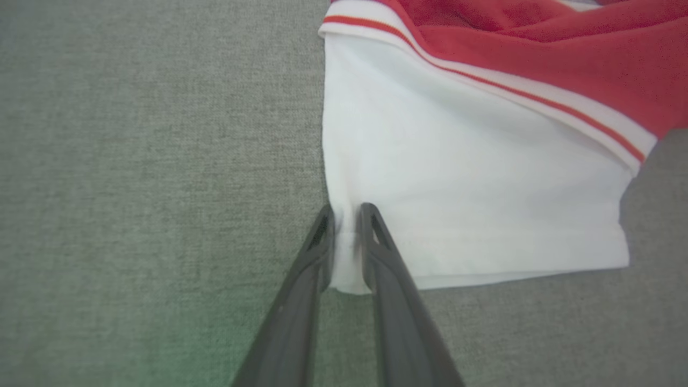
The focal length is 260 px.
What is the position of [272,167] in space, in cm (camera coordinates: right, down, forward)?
(-2.9, -1.5, 10.4)

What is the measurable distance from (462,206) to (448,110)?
0.044 meters

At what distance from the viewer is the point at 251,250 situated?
96 mm

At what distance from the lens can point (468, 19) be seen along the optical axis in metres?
0.119

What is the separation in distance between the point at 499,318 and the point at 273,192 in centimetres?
10.2

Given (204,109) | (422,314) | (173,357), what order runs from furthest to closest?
(204,109), (173,357), (422,314)

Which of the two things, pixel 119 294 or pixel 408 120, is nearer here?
pixel 119 294

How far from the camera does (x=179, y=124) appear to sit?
105 millimetres

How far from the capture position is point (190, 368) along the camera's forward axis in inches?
3.37

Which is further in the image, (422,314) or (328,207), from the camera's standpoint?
(328,207)

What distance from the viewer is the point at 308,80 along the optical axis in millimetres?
117

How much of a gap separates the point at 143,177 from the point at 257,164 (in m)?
0.043

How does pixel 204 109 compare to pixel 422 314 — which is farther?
pixel 204 109

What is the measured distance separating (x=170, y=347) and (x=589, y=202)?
0.586ft

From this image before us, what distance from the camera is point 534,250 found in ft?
0.357

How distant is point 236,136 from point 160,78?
0.045 m

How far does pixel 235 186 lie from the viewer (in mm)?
101

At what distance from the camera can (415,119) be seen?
0.116 m

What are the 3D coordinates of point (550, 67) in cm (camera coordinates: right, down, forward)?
(8.8, -5.8, 10.7)

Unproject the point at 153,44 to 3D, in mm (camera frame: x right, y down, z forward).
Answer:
(-88, -74, 116)

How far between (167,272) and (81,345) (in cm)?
3.7

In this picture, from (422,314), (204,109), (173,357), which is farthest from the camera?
(204,109)

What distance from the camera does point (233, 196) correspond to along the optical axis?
3.92 inches
